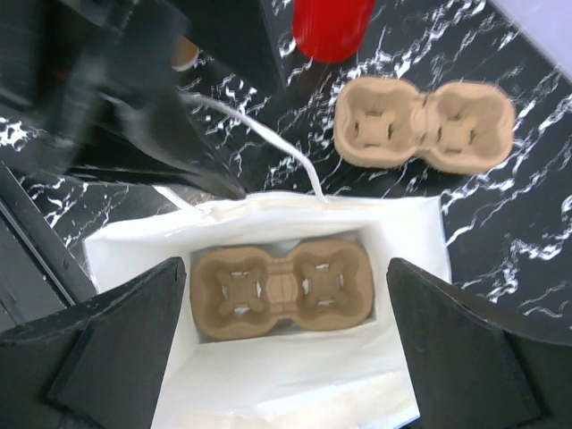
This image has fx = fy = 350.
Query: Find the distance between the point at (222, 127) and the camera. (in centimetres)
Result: 48.9 cm
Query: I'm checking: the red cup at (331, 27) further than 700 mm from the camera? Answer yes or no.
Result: No
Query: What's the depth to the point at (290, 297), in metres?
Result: 0.415 m
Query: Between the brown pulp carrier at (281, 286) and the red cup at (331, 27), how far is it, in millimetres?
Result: 326 mm
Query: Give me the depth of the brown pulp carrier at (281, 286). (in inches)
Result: 16.4 in
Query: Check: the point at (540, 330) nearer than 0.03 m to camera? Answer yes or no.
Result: No
